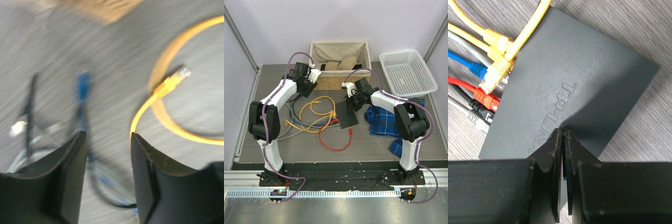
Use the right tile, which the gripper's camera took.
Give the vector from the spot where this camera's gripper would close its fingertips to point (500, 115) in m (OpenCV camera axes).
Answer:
(-0.055, -0.015, 0.014)

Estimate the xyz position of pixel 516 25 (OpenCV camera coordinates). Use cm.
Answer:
(-4.0, -8.0, 17.0)

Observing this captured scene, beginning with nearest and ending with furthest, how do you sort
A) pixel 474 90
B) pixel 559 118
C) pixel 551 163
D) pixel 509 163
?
1. pixel 509 163
2. pixel 551 163
3. pixel 559 118
4. pixel 474 90

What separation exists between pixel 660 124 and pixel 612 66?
68 mm

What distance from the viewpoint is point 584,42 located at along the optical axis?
0.426 feet

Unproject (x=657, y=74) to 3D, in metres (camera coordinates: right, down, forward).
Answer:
(0.078, -0.030, 0.142)

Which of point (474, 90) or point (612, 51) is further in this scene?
point (474, 90)

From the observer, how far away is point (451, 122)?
22.4 centimetres

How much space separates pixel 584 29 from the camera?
0.13 m

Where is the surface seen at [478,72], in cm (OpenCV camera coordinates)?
(-8.0, -3.9, 18.1)

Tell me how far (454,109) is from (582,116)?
6.30 inches

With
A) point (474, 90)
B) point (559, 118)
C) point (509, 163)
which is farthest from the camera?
point (474, 90)

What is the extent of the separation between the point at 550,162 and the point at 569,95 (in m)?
0.07

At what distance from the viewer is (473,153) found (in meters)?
0.23

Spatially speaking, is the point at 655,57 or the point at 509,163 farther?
the point at 655,57

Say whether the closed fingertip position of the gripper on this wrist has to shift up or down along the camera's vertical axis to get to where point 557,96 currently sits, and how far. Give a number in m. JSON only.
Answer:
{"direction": "up", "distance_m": 0.030}

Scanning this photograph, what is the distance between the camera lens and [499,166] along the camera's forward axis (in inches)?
1.33

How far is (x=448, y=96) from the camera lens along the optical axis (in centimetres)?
20.3

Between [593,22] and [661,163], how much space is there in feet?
0.47

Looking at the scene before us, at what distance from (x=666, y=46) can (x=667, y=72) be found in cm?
1.9

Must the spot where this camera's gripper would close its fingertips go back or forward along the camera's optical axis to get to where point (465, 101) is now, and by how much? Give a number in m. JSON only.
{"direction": "forward", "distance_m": 0.061}

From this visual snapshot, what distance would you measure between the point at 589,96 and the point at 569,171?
0.232 feet

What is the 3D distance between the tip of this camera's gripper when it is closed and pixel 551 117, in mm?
17

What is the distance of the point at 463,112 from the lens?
0.20 meters

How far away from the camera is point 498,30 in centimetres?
17.7

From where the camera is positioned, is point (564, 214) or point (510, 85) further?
point (564, 214)

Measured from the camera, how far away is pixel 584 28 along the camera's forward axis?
12.8 centimetres
